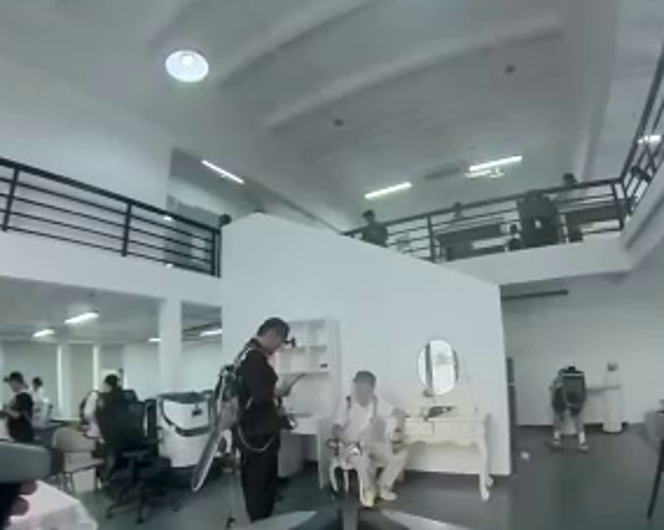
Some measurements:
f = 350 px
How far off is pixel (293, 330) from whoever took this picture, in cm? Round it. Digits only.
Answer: 427
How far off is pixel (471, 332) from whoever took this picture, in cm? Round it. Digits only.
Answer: 345
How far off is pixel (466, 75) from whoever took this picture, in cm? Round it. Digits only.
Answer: 572
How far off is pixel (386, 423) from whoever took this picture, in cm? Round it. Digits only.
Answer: 309
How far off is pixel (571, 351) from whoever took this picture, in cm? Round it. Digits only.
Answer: 486
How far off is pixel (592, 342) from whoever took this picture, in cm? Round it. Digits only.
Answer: 474
